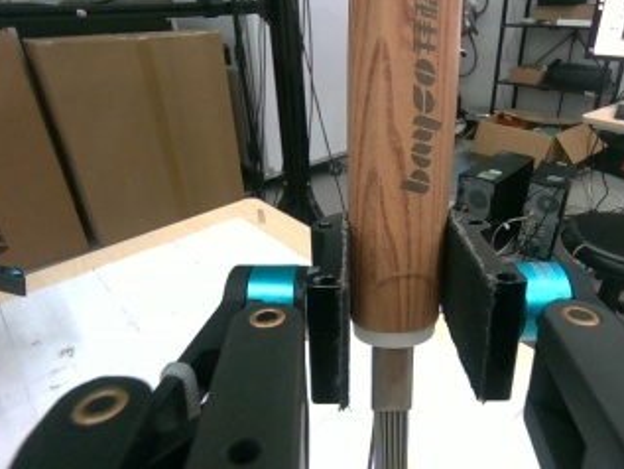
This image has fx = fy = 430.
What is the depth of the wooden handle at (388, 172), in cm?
9.5
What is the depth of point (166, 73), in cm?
185.5
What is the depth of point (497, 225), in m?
1.754
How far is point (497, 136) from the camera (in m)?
2.635
